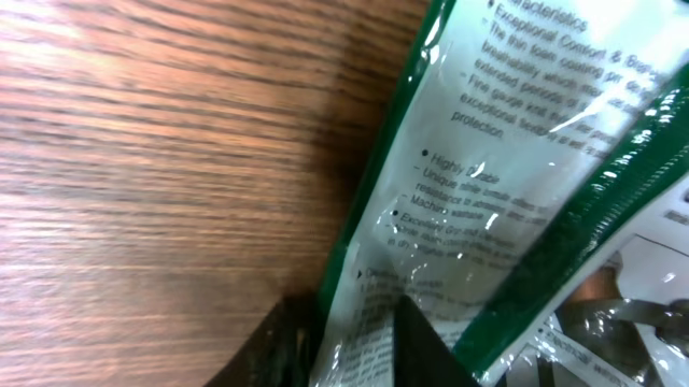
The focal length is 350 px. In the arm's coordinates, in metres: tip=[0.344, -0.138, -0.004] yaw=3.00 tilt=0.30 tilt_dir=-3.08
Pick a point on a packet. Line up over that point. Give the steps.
Packet: pixel (534, 75)
Going straight down, the gripper lands at: (341, 317)
Offset right in the picture ≈ 0.042 m
Offset up in the picture ≈ 0.062 m
Picture right, in the arm's axes = (cos(yaw), sin(yaw)) = (cos(3.00), sin(3.00)) = (-0.990, 0.141)
Picture up, in the arm's axes = (-sin(yaw), cos(yaw)) = (-0.141, -0.990)
Move = offset right × picture right + offset up × picture up = 0.042 × (-0.990, 0.141) + 0.062 × (-0.141, -0.990) = (-0.050, -0.055) m
Target = tip + move = (0.344, -0.138) + (-0.050, -0.055) = (0.294, -0.193) m
Distance to move = √((-0.050)² + (-0.055)²) = 0.074 m
Lined up before moving (within 0.02 m)? 0.074 ≥ 0.02, so no
